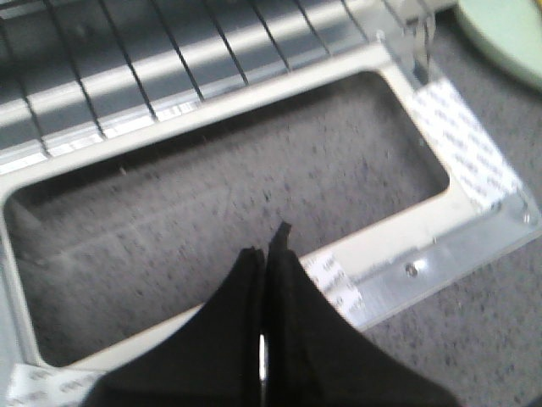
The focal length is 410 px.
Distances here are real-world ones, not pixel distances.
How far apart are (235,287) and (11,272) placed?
0.473 ft

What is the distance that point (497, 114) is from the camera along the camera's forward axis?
0.301 m

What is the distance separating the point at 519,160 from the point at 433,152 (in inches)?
3.36

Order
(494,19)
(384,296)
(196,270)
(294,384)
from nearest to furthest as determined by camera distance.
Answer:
1. (294,384)
2. (384,296)
3. (196,270)
4. (494,19)

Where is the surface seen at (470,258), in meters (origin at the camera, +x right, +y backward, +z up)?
(0.102, -0.214, -0.038)

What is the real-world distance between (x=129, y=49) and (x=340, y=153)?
0.483 feet

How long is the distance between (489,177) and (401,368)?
0.199 metres

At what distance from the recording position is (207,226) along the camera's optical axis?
0.246 metres

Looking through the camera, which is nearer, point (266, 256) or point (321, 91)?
point (266, 256)

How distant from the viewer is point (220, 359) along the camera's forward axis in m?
0.064

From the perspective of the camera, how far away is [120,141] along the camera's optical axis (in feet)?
0.743

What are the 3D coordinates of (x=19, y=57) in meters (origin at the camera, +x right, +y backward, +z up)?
(-0.146, -0.243, 0.074)

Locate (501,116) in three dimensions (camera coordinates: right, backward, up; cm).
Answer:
(16.5, -30.1, 4.9)

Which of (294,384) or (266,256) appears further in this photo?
(266,256)

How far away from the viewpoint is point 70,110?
22.7cm

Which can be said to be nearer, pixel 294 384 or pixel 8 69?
pixel 294 384

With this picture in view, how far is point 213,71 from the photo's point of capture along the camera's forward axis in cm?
24.7

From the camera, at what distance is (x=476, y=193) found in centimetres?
23.0

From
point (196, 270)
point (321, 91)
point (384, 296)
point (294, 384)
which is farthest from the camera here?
point (321, 91)

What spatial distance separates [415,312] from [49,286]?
0.655 feet

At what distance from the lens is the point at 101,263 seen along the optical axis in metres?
0.231

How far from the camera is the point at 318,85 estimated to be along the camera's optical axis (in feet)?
0.843

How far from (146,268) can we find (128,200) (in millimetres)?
44
